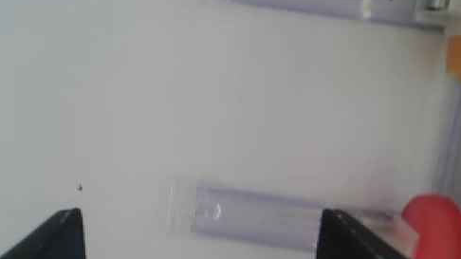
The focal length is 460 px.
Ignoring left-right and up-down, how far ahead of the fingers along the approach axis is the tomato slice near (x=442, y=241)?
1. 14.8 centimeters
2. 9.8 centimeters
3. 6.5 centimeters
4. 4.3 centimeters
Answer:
2
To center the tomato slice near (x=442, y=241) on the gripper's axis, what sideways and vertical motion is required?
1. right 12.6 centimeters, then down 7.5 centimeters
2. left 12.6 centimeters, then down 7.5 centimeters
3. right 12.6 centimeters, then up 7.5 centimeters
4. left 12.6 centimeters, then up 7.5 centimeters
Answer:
1
